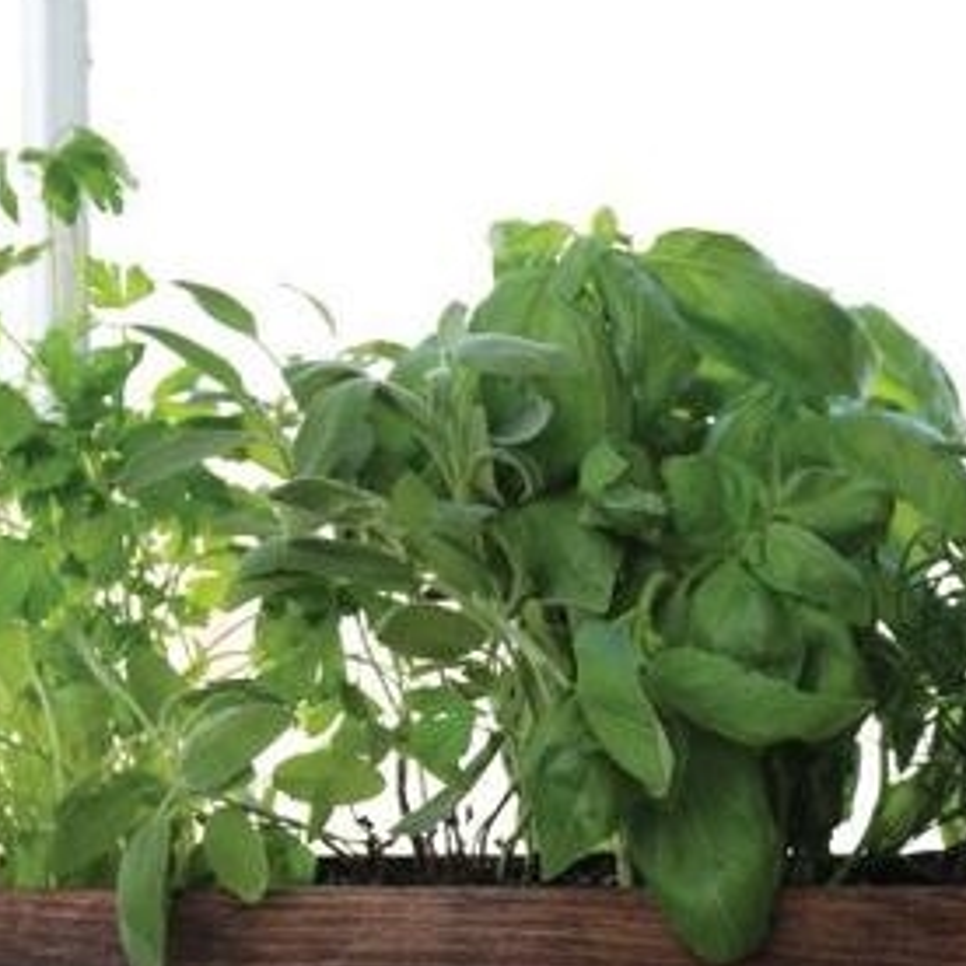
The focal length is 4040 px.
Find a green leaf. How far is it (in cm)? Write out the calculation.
Location: (712, 852)
Endpoints: (705, 736), (715, 960)
Size in the image = sqrt((715 - 705)^2 + (960 - 736)^2) = 224 px
Real size ≈ 6.2 cm
Distance from the camera = focal length * real size / size in the image = 4040 * 6.2 / 224 = 111.8 cm
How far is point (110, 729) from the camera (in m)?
1.201
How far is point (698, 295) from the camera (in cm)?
116.7
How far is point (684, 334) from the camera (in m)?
1.149
